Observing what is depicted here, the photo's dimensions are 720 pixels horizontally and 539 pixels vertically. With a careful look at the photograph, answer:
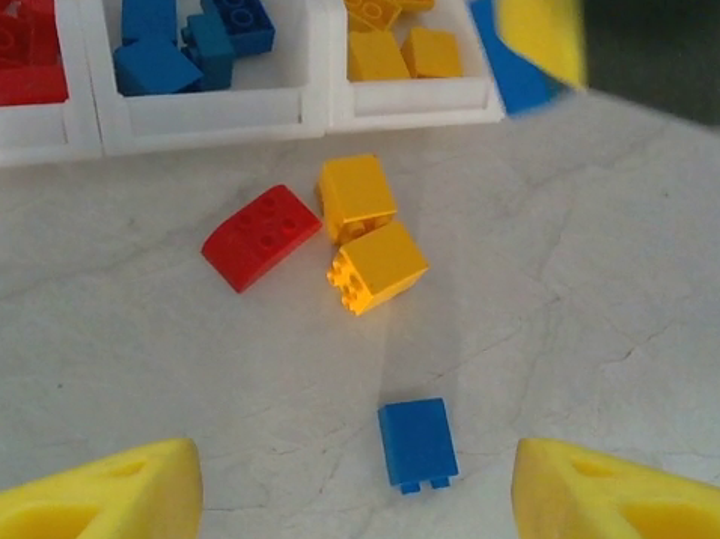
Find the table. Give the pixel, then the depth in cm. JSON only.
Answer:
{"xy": [662, 336], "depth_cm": 37.7}

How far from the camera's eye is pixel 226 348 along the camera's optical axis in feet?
0.999

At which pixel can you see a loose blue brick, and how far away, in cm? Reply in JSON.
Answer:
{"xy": [419, 444], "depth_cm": 29.5}

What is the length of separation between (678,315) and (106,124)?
14.30 inches

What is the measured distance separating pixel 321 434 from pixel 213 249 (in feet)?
0.365

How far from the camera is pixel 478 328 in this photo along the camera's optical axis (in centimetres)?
34.6

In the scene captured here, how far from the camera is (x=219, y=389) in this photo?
0.296 metres

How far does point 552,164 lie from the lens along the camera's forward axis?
41.0cm

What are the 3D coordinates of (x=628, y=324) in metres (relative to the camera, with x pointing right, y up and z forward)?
(0.169, -0.034, 0.374)

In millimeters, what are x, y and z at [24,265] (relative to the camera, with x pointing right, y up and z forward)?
(-169, 2, 294)

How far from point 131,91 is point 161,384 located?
6.29 inches

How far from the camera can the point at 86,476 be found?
0.253ft

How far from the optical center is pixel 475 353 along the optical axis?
1.114 ft

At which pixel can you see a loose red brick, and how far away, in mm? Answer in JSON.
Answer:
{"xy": [261, 238], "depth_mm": 309}

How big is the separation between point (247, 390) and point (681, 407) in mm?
259

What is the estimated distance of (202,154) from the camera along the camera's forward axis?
1.129ft

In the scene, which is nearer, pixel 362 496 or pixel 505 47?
pixel 505 47

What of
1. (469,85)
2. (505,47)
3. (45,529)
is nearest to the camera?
(45,529)

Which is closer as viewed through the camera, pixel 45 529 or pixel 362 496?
pixel 45 529

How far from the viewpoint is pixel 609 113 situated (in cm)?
44.5
